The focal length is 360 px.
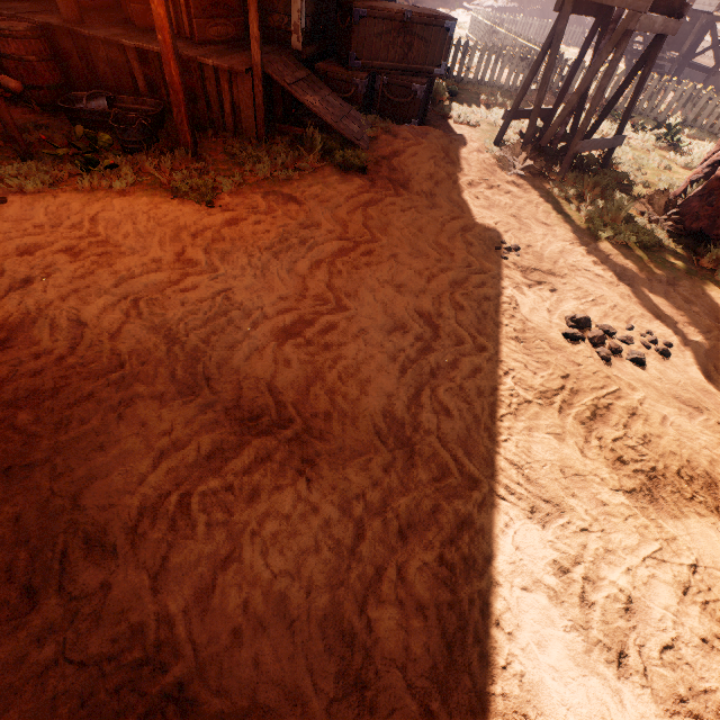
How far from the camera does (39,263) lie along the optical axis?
11.2ft

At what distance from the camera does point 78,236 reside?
12.4 ft

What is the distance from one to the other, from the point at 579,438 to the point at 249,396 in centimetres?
267

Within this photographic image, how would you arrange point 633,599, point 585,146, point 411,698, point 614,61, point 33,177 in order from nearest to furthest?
point 411,698 → point 633,599 → point 33,177 → point 614,61 → point 585,146

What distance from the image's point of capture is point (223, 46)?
5.78 meters

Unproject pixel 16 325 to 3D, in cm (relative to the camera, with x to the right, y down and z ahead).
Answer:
(-281, -28, 294)

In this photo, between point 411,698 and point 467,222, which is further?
point 467,222

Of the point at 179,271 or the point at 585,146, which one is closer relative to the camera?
the point at 179,271

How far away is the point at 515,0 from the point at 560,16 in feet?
80.5

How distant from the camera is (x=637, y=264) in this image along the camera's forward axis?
4938mm

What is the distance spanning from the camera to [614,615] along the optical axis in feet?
6.91

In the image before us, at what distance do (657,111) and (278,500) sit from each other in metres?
15.7

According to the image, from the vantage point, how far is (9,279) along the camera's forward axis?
10.7ft

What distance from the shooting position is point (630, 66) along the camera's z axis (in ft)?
42.6

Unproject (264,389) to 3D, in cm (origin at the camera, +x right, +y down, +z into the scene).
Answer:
(-74, 23, 282)

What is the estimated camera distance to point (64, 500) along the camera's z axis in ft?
6.98

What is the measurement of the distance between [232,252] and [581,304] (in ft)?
13.1

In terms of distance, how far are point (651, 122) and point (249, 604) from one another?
612 inches

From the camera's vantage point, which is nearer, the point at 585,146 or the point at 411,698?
the point at 411,698

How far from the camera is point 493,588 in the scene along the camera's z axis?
2.11 metres

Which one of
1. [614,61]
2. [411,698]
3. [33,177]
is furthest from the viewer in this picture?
[614,61]

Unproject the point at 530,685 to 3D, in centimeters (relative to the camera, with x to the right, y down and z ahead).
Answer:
(87, 166, 183)

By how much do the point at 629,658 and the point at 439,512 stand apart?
1.22 meters
